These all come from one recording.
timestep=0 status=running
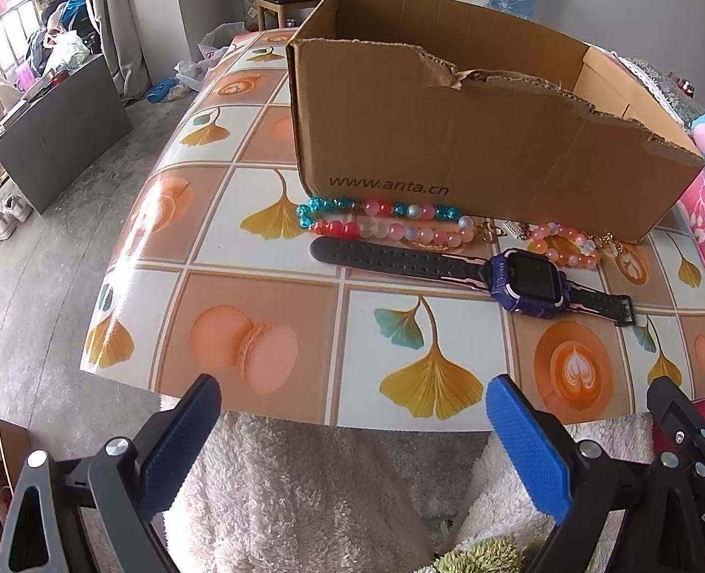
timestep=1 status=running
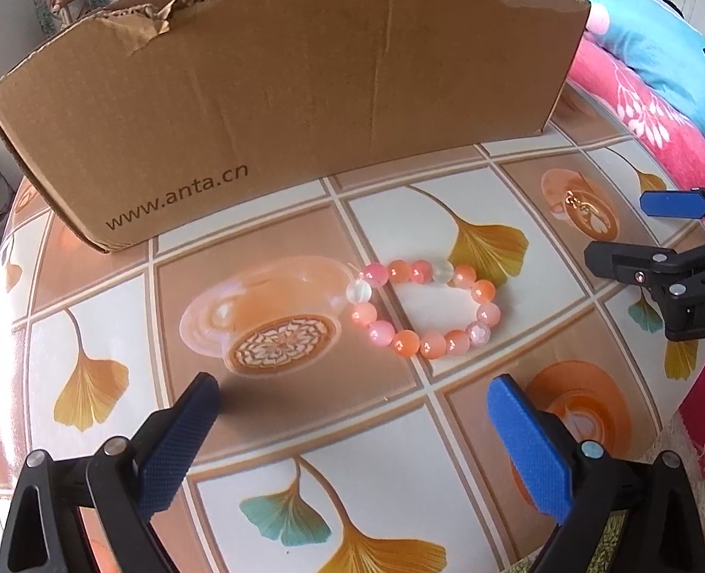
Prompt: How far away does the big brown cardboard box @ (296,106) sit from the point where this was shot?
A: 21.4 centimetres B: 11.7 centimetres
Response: B

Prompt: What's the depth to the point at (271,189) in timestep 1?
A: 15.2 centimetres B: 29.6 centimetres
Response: A

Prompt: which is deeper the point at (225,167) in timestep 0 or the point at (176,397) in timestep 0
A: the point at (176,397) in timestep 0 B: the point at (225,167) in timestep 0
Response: B

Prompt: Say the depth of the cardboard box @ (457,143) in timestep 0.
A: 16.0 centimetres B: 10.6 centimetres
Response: A

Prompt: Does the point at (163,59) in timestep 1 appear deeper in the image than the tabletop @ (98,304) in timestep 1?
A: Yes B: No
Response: B

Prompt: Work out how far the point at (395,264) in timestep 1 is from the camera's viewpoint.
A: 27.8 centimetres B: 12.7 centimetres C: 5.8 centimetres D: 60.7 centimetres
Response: B

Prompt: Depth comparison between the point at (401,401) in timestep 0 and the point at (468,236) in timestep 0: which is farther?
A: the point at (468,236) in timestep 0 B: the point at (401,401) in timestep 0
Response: A

